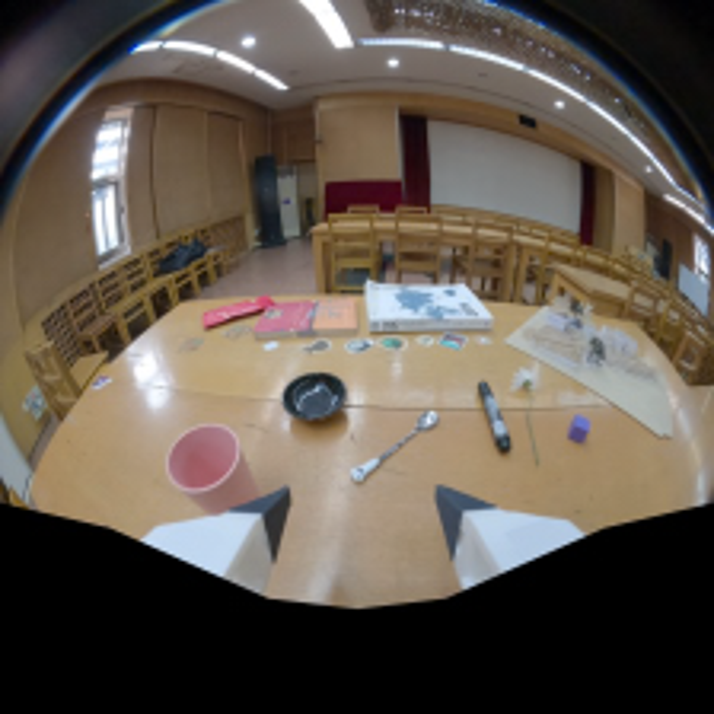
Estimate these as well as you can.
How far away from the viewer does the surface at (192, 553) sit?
The surface at (192, 553) sits 2.4 in from the camera.

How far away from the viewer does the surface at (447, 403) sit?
The surface at (447, 403) sits 16.1 in from the camera.

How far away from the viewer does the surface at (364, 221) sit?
The surface at (364, 221) sits 87.9 in from the camera.

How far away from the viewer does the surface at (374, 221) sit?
The surface at (374, 221) sits 86.8 in from the camera.

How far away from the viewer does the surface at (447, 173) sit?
The surface at (447, 173) sits 202.9 in from the camera.

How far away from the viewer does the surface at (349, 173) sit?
The surface at (349, 173) sits 200.9 in from the camera.

